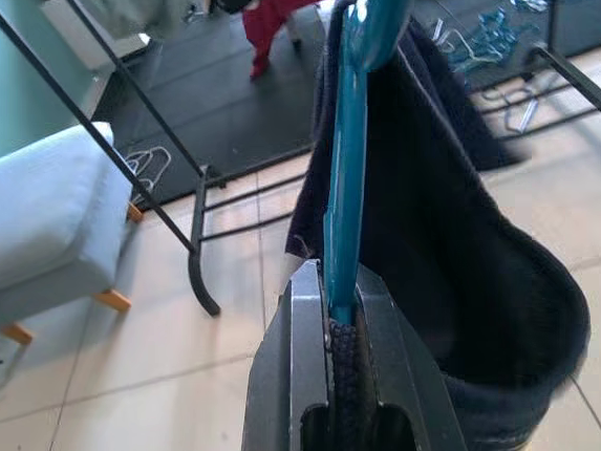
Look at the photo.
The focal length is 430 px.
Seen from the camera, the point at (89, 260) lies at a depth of 959 millimeters.
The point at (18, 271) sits 891 millimeters from the camera.
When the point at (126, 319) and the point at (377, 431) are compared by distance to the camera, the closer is the point at (377, 431).
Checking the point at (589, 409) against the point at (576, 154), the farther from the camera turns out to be the point at (576, 154).
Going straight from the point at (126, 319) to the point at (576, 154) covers 1191 millimeters.
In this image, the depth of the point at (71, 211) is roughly 930 millimeters.
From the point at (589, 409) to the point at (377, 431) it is 820 millimeters.
